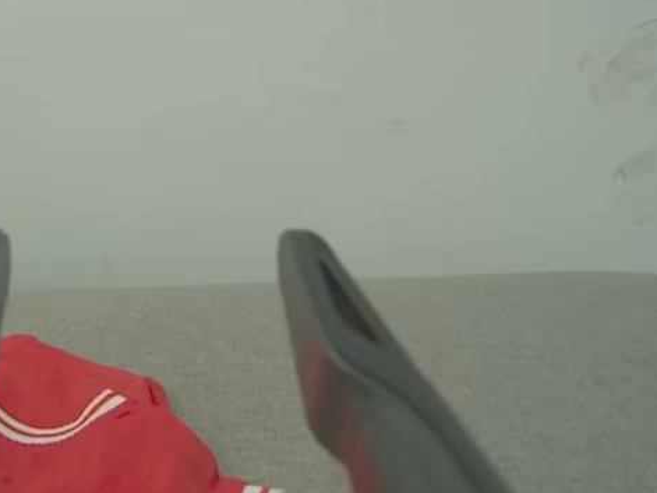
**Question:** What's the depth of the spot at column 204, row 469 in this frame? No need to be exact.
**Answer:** 286 millimeters.

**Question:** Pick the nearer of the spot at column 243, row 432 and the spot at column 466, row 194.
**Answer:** The spot at column 243, row 432.

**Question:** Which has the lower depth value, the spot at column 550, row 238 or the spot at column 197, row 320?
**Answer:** The spot at column 197, row 320.

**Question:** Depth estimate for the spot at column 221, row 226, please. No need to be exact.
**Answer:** 642 millimeters.

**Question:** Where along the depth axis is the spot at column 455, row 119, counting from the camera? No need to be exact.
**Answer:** 633 millimeters.

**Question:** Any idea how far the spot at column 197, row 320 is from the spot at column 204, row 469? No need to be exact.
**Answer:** 161 millimeters.

